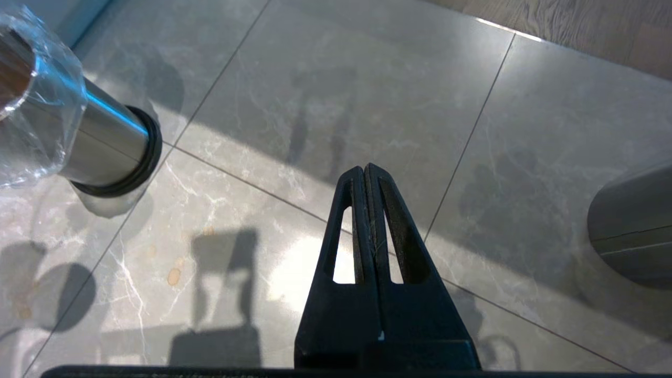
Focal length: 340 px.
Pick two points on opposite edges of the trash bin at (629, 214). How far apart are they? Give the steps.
Actual size ~ 19.4 cm
Edge pixels: (629, 172), (629, 279)
Size in pixels = 279 - 172 = 107 px
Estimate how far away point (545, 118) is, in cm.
70.4
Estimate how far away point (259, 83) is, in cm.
78.7
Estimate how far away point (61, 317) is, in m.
0.685
